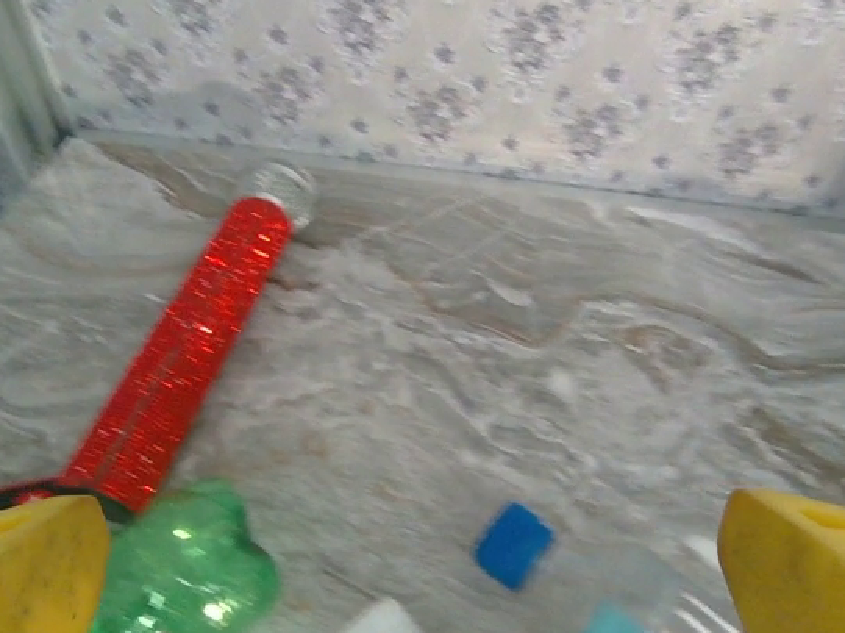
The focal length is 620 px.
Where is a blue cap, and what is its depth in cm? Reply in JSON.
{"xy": [514, 541], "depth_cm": 24.0}
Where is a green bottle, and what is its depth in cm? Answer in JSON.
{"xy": [183, 586], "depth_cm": 21.4}
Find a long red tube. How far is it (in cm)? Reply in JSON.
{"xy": [183, 352], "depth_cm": 29.5}
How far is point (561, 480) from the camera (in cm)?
30.4
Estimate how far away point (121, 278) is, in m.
0.371
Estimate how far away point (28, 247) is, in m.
0.383
